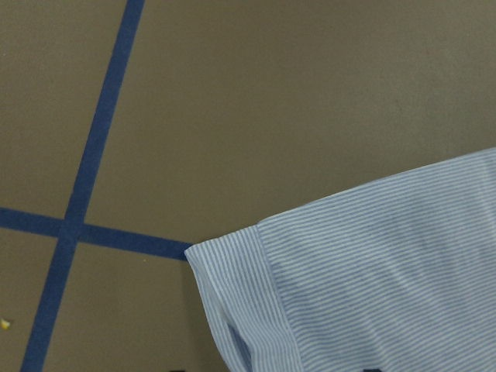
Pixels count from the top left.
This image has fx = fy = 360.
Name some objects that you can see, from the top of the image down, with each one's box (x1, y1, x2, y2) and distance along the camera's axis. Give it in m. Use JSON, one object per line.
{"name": "white striped cloth", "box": [186, 148, 496, 372], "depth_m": 0.219}
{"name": "small yellow crumb", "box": [0, 319, 11, 330], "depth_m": 0.177}

